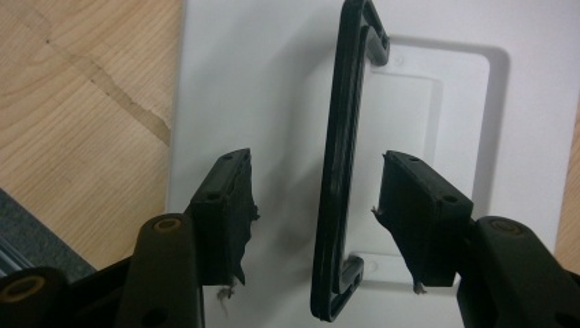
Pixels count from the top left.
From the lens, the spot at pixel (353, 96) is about 9.1 centimeters away.
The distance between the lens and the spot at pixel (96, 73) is 15.5 centimeters.
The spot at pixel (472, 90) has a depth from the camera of 13.6 centimeters.
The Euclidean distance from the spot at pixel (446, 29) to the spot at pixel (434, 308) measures 12.9 centimeters.
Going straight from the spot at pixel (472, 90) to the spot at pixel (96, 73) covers 18.8 centimeters.
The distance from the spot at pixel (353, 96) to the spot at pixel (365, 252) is 8.0 centimeters.
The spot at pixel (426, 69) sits 13.6 centimeters from the camera.
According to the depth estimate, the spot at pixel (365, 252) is 13.9 centimeters from the camera.
